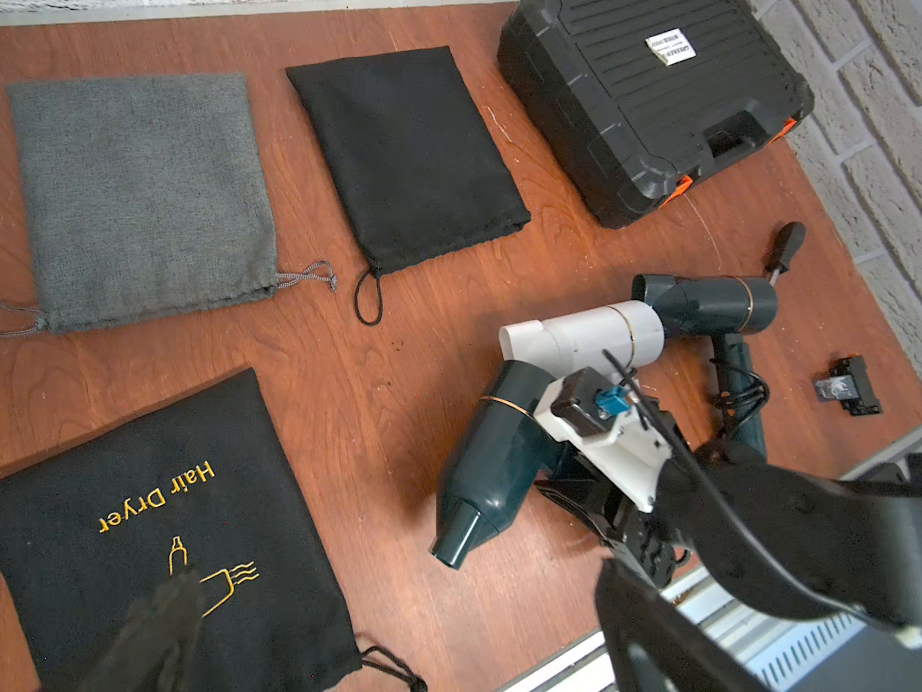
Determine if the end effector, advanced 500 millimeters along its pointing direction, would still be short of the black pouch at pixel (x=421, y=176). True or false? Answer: False
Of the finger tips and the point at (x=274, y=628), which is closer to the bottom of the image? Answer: The point at (x=274, y=628)
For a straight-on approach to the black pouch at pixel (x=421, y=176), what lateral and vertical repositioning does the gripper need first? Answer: 21 millimeters right and 47 millimeters up
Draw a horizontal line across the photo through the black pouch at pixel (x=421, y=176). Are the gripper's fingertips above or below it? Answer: Below
